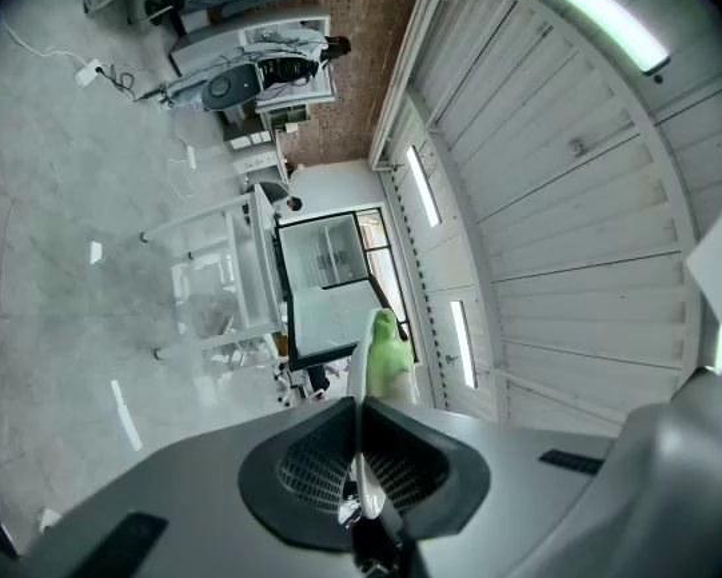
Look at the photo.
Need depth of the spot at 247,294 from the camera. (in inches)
39.5 in
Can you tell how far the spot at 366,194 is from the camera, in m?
4.235 m
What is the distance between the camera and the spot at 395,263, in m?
4.199 m
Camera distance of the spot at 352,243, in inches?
48.0 in
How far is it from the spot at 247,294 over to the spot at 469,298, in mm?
2762 mm
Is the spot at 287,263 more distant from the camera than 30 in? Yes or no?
yes
